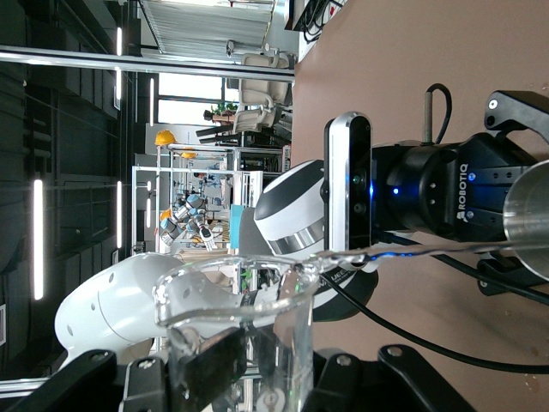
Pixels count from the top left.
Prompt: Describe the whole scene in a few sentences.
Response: The photo is turned on its side and shows a robot workspace, with a clear glass container held near black gripper fingers and liquid streaming toward it from a metal vessel. A white robot arm and a black gripper with a camera attached are close by. Behind them is a large room with chairs, metal frames, more robot arms and long ceiling lights.

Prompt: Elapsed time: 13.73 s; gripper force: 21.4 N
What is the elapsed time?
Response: The elapsed time is 13.73 s.

Prompt: How far is the cup near 244,317 from the surface at 351,324?
Response: 67.0 centimetres

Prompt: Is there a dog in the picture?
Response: No, there is no dog in view.

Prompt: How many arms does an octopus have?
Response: An octopus has eight arms.

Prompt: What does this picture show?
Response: It shows a robot setup where liquid is being poured from a metal vessel toward a clear glass container, in a large indoor lab-like space.

